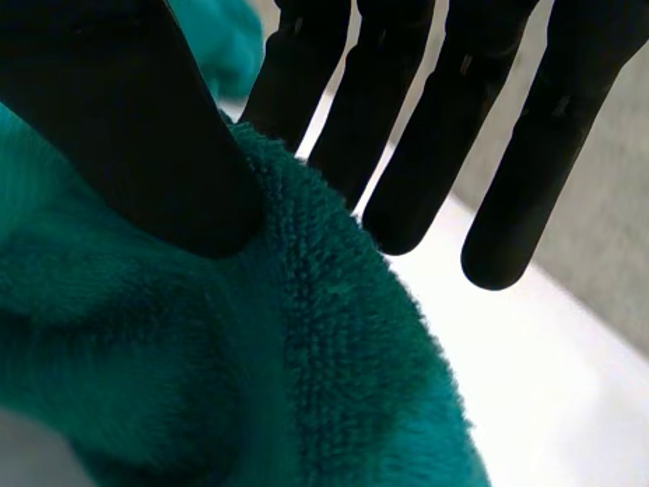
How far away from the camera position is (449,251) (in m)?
0.480

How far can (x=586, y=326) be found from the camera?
510 millimetres

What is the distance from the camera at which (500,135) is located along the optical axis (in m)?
0.587

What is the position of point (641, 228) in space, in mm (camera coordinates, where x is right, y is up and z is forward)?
(310, 14, 539)

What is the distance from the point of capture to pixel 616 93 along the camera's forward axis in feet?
1.739

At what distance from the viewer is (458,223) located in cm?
54.3

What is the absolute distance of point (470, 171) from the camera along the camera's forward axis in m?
0.611

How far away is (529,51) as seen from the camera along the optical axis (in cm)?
55.6

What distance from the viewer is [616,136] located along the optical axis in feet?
1.759

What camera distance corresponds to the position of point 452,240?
1.652 feet
